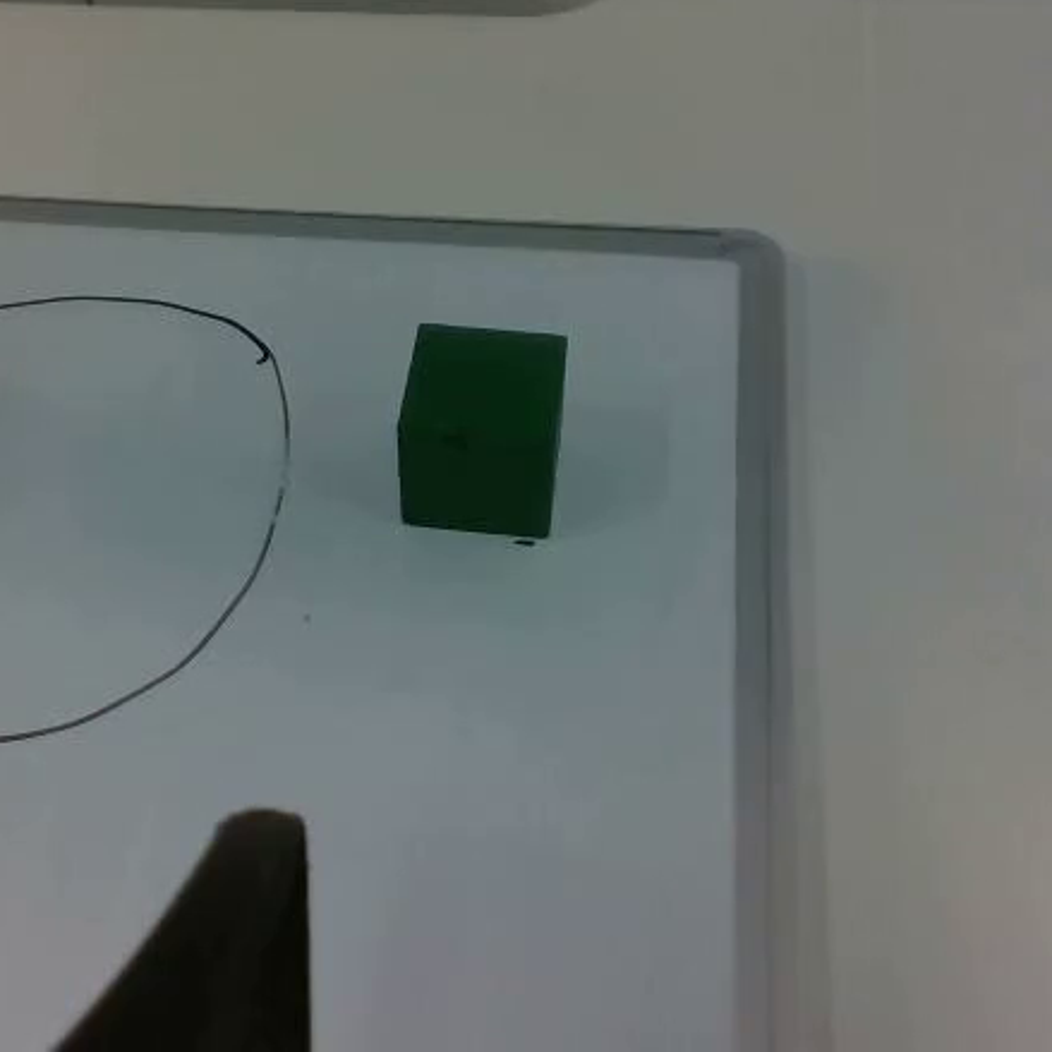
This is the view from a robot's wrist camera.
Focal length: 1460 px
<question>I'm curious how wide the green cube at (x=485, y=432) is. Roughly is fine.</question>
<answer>5 centimeters</answer>
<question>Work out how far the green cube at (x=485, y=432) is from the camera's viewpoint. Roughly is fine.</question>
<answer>45 centimeters</answer>
